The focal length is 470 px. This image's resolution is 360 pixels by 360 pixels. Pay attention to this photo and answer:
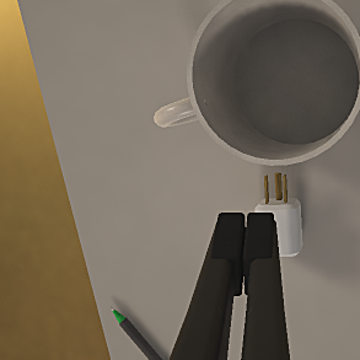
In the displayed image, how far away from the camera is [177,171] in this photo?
35.5 cm

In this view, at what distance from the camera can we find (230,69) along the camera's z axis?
31.0cm

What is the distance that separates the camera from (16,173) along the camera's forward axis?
1.328ft

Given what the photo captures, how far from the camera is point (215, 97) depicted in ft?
0.915

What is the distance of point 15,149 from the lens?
402 mm

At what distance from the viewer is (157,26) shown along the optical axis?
34.3 centimetres

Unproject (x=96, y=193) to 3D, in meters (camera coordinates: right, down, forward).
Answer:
(-0.060, 0.009, 0.381)

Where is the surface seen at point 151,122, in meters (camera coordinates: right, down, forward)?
(-0.019, -0.043, 0.356)

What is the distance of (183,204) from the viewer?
1.173 feet

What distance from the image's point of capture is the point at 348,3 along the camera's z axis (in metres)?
0.292
